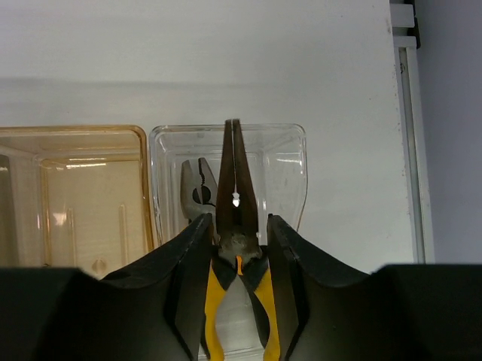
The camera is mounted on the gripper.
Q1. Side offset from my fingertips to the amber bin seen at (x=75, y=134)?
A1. Left: 0.100 meters

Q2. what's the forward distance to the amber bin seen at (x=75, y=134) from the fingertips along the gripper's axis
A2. Approximately 0.056 meters

